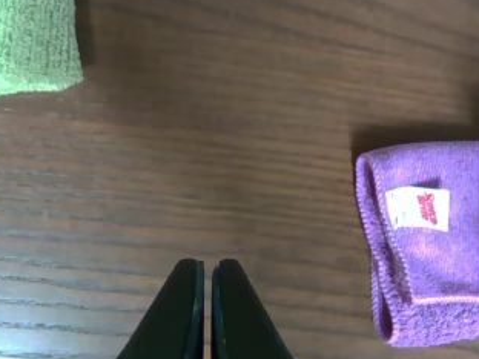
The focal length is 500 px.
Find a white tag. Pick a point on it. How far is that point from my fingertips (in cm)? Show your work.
Where the fingertips would meet: pixel (199, 284), depth ≈ 9.5 cm
White tag: pixel (418, 206), depth ≈ 25.3 cm
Forward = object depth - fingertip depth = 25.3 - 9.5 = 15.8 cm
Right of the fingertips ≈ 11.0 cm
Down from the fingertips ≈ 1.6 cm
Straight-line distance = √(forward² + right² + down²) = √(15.8² + 11.0² + 1.6²) = 19.3 cm
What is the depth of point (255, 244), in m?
0.251
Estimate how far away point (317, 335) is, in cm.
25.4
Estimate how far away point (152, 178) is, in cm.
24.2
